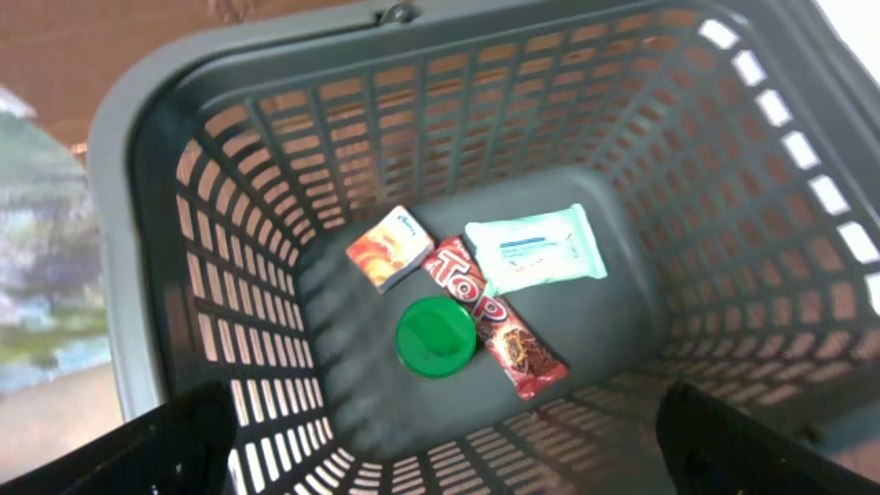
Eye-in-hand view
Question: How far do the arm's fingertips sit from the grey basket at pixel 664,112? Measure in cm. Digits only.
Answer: 39.0

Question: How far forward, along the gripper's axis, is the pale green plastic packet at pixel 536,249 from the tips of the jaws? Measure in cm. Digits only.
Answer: 33.5

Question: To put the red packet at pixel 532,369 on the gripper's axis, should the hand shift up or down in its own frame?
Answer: down

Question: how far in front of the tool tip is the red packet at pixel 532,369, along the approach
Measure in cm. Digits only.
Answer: 25.9

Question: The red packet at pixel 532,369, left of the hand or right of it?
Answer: right

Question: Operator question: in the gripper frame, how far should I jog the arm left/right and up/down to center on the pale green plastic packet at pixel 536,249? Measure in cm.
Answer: 9.4 right, 12.9 down

